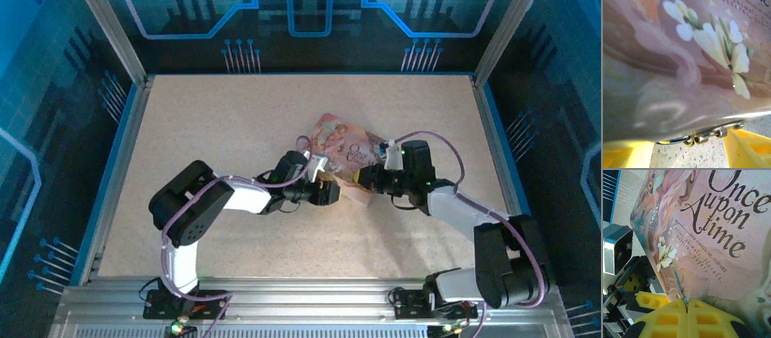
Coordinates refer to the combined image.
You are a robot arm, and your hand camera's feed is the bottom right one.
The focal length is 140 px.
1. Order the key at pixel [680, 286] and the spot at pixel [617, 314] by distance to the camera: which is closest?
the key at pixel [680, 286]
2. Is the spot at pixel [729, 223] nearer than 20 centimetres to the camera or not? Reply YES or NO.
YES
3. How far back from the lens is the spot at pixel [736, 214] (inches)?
roughly 3.4 inches
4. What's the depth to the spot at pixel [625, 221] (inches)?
roughly 19.7 inches
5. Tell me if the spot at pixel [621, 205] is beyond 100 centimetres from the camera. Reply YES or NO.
NO
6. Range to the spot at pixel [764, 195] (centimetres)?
roughly 7.5 centimetres
